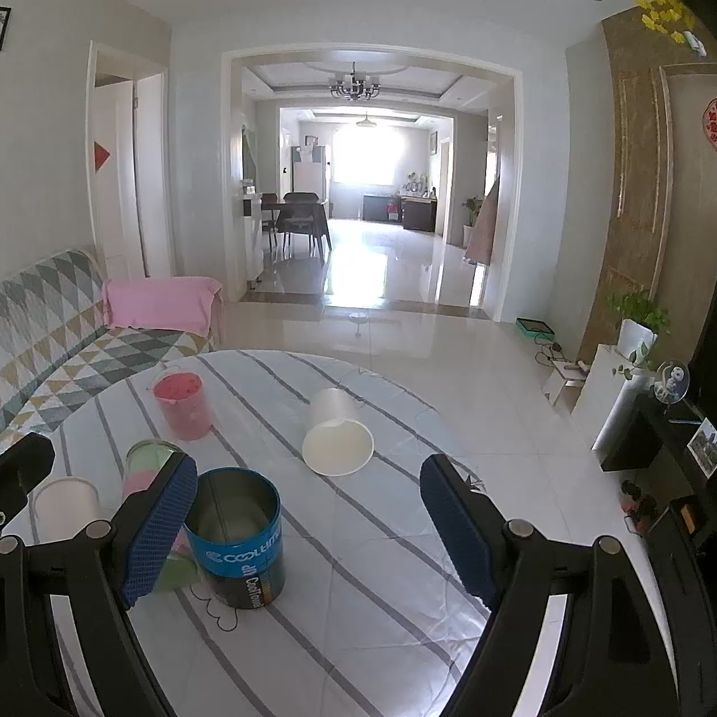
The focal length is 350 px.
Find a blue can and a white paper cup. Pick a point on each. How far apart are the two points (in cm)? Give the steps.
Blue can: at (232, 523), depth ≈ 22.5 cm
White paper cup: at (340, 441), depth ≈ 34.0 cm
Gap in the image plane ≈ 9.2 cm
Depth gap = 34.0 - 22.5 = 11.5 cm
Total distance = √(gap in the image plane² + depth gap²) = √(9.2² + 11.5²) = 14.7 cm
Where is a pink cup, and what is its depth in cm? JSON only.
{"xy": [178, 392], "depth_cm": 39.4}
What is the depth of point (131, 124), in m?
1.933
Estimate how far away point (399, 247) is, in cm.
443.4
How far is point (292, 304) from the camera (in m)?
2.796
